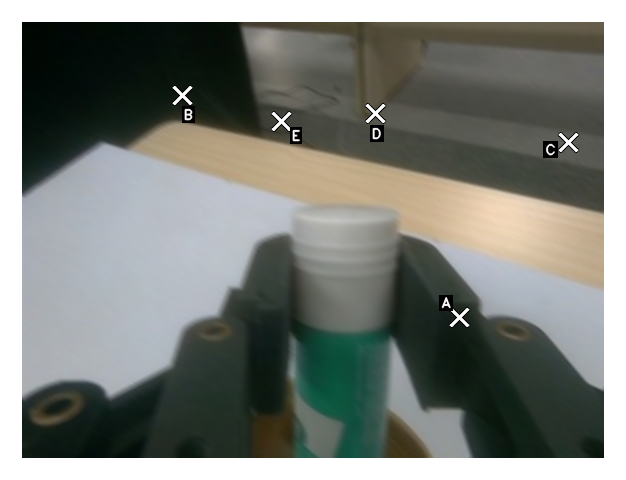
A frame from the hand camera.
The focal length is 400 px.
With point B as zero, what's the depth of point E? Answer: 0.7 m.
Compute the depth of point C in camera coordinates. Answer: 1.5 m.
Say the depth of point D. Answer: 1.8 m.
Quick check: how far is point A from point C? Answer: 1.7 m.
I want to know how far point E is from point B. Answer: 0.8 m.
